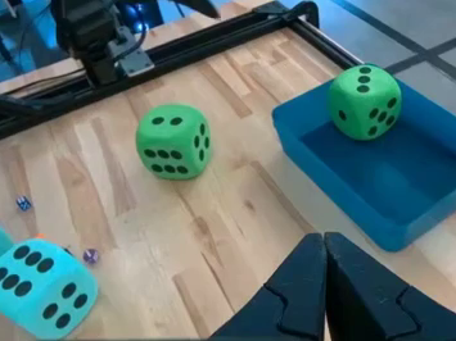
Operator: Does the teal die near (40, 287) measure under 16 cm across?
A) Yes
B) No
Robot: A) Yes
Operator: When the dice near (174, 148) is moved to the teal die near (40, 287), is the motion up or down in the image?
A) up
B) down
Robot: B) down
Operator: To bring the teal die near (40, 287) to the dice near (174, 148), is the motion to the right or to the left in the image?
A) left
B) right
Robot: B) right
